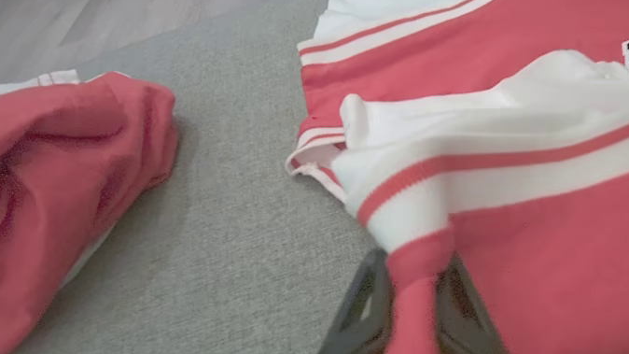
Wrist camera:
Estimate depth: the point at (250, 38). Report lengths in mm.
328 millimeters

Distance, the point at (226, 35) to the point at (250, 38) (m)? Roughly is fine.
0.03 meters

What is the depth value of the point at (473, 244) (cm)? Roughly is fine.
12 centimeters

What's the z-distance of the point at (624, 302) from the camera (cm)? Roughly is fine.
10 centimeters

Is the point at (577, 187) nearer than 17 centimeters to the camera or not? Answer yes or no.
yes

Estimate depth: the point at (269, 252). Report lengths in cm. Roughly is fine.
18 centimeters

